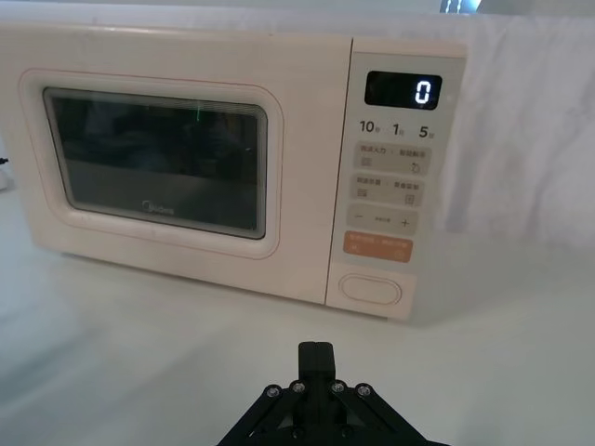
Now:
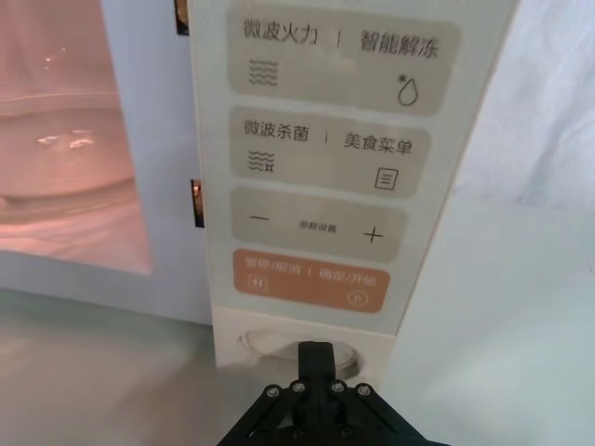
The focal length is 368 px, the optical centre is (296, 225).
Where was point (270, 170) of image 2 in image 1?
[365, 196]
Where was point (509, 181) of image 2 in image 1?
[510, 227]
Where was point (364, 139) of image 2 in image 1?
[401, 184]
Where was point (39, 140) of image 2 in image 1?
hidden
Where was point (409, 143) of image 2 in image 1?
[417, 185]
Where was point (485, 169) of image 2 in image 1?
[491, 218]
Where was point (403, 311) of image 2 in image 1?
[420, 261]
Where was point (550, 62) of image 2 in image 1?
[528, 146]
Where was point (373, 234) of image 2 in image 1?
[405, 222]
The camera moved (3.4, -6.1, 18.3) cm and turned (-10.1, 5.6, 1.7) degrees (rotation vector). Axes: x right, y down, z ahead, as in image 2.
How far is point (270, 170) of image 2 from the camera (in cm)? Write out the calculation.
Same point in image 1: (365, 196)
Lens distortion: small
Corrected for the turn = (365, 196) rotated by (10.1, -5.6, -1.7) degrees = (328, 128)
Parallax in x = 328 - 270 = 58 px
Pixels from centre = 328 - 296 = 32 px
Depth = (focal length × move right - pixels from centre × move ahead) / parallax = (368 × 3.4 - 32 × 18.3) / 58 = (1251.2 - 585.6) / 58 = 665.6 / 58 = 11.5 cm
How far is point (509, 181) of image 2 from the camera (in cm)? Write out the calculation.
Same point in image 1: (510, 227)
Lens distortion: small
Corrected for the turn = (510, 227) rotated by (10.1, -5.6, -1.7) degrees = (466, 157)
Parallax in x = 466 - 509 = -43 px
Pixels from centre = 466 - 296 = 170 px
Depth = (focal length × move right - pixels from centre × move ahead) / parallax = (368 × 3.4 - 170 × 18.3) / (-43) = (1251.2 - 3111) / (-43) = -1859.8 / (-43) = 43.3 cm
